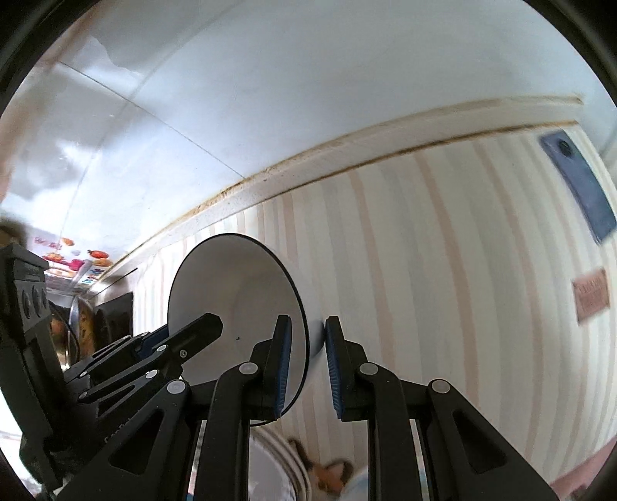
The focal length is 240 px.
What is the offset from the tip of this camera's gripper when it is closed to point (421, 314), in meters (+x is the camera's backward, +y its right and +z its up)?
(-0.068, 0.106, -0.013)

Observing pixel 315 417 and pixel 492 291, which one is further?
pixel 315 417

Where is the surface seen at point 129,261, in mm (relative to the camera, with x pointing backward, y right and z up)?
(-452, -418, -2)

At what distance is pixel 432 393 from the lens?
2.32 inches

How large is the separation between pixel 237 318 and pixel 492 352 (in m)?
0.222

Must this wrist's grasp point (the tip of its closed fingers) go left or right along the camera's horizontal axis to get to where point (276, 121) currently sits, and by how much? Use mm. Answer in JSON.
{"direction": "left", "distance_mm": 31}

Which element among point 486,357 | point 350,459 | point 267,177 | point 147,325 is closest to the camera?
point 486,357

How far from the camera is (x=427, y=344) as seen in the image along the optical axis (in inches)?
7.42

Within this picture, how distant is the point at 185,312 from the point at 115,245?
0.425 meters

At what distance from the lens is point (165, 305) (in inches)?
15.17

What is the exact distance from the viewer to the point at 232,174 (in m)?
0.279

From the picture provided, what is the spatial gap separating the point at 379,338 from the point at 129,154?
338mm

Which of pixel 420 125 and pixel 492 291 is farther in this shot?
pixel 420 125

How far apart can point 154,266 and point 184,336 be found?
398 millimetres

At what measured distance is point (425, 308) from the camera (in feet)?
0.648

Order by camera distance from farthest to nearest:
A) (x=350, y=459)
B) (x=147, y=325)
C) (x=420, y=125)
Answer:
(x=147, y=325), (x=420, y=125), (x=350, y=459)

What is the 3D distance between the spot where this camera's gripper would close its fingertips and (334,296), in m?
0.115

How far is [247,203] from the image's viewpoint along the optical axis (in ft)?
1.054

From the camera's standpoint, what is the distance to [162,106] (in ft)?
0.517

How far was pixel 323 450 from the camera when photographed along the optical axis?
0.662 ft

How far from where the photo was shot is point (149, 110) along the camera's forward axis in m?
0.155

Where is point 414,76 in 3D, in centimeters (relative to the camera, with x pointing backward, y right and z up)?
(-16.0, 10.5, 17.9)

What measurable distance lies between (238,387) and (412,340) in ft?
0.594

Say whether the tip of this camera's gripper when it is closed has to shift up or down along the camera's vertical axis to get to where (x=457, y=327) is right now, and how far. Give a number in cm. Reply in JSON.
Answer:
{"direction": "down", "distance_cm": 2.4}

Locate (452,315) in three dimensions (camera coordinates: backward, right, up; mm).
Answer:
(-183, 134, -49)

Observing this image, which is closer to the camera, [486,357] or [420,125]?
[486,357]

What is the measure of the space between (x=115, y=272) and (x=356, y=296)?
0.631 m
